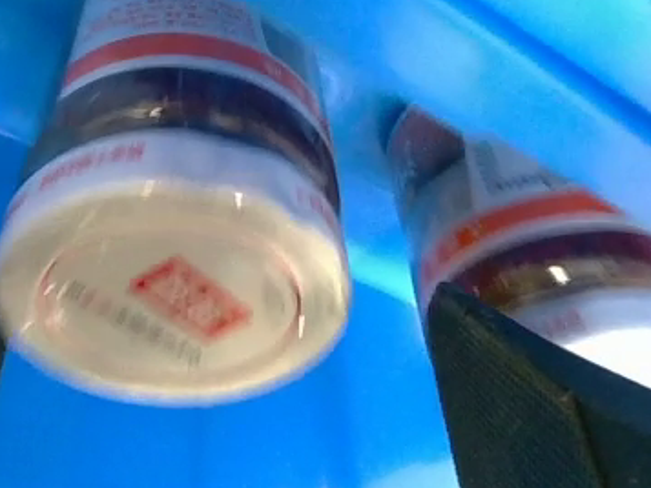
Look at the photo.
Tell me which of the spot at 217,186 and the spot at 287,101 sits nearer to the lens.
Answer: The spot at 217,186.
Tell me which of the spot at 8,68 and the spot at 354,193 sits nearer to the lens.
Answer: The spot at 8,68.
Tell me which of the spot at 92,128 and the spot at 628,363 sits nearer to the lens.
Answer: The spot at 92,128.
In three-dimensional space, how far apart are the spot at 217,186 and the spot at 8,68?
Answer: 4.7 inches.
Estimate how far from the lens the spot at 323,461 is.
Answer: 8.5 inches.
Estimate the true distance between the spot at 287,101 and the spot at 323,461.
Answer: 5.0 inches.
